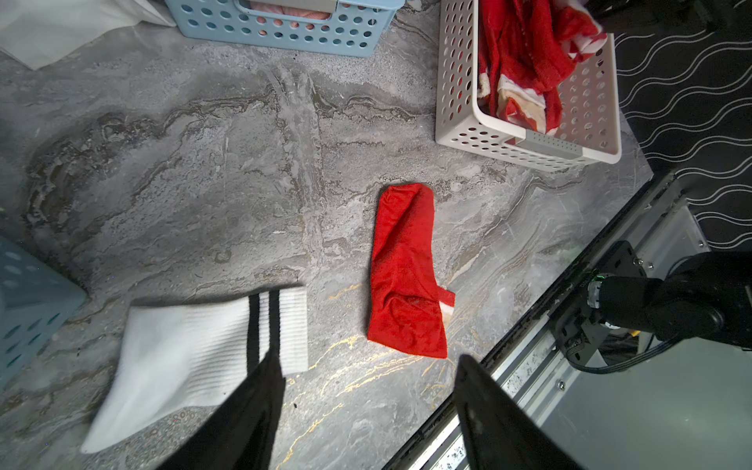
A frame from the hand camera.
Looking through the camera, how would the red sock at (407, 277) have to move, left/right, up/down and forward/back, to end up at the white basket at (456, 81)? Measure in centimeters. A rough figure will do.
right: 6, up: 20, forward: 1
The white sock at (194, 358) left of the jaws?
yes
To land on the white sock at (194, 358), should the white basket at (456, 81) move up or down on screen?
down
